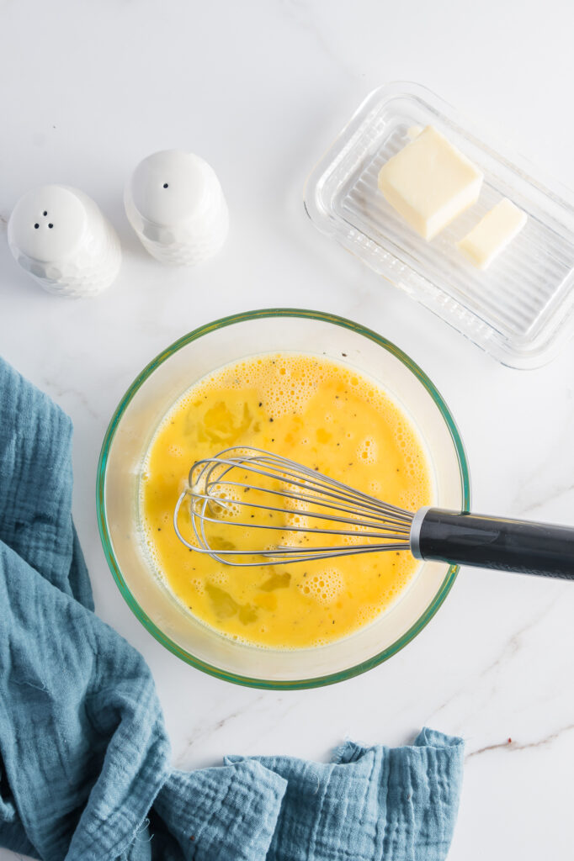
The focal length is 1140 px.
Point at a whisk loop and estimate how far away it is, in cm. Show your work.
Location: (284, 511)
Edge pixels: (180, 498), (409, 530)
Size in the image = sqrt((409 - 180)^2 + (530 - 498)^2) = 231 px
True size ≈ 13.2 cm
Depth = focal length * true size / size in the image = 1140 * 13.2 / 231 = 65.1 cm
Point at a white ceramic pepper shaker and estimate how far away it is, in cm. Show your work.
Location: (177, 208)
Edge pixels: (153, 153), (201, 261)
Size in the image = sqrt((201 - 153)^2 + (261 - 153)^2) = 118 px
True size ≈ 6.4 cm
Depth = focal length * true size / size in the image = 1140 * 6.4 / 118 = 61.8 cm
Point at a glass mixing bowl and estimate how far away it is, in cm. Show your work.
Location: (143, 430)
Edge pixels: (252, 685), (288, 309)
Size in the image = sqrt((288 - 252)^2 + (685 - 309)^2) = 378 px
True size ≈ 21.9 cm
Depth = focal length * true size / size in the image = 1140 * 21.9 / 378 = 66.0 cm
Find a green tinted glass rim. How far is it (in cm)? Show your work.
Location: (108, 543)
Edge pixels: (263, 688), (289, 309)
Size in the image = sqrt((289 - 263)^2 + (688 - 309)^2) = 380 px
True size ≈ 21.6 cm
Depth = focal length * true size / size in the image = 1140 * 21.6 / 380 = 64.8 cm
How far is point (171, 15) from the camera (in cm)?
68.5
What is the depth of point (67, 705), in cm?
63.4
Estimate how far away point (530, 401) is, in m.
0.680
